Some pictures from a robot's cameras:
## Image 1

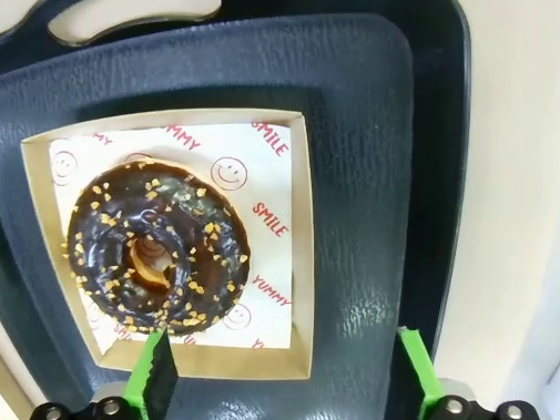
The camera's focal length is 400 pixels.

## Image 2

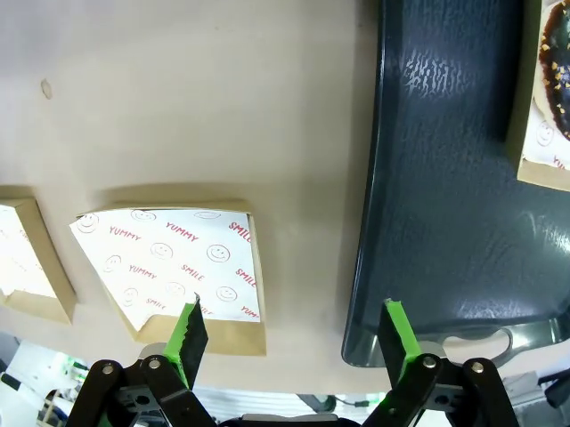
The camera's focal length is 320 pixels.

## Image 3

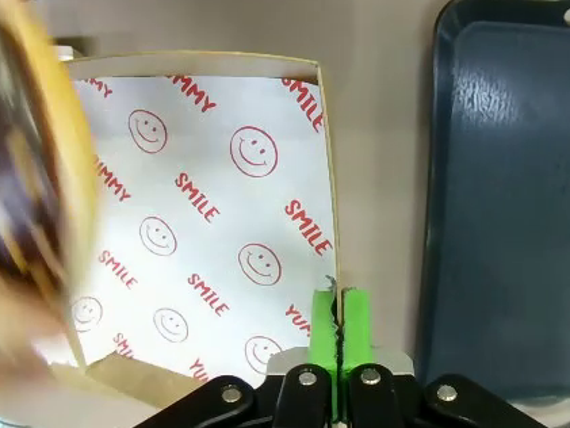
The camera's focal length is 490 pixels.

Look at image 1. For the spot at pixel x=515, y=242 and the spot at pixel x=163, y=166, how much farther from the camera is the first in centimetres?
3.8 cm
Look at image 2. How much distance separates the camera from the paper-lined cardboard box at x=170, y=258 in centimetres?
24.1 cm
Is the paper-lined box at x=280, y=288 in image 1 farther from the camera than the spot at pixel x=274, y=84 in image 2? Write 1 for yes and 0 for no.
1
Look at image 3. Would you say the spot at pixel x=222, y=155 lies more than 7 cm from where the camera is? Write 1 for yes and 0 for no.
1
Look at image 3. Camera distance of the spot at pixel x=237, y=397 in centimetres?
9.7 cm
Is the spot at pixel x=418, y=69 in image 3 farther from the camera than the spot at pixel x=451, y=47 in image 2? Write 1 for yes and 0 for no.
1
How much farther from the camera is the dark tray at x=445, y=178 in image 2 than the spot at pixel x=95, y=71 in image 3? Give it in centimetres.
3.3 cm
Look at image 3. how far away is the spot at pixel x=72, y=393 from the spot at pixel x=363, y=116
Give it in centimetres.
45.1 cm
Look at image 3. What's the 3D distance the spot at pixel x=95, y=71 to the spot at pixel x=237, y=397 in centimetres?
11.9 cm
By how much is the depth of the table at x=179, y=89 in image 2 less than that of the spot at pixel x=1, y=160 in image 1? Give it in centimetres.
2.7 cm
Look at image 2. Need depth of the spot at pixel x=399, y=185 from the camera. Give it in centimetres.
19.6 cm
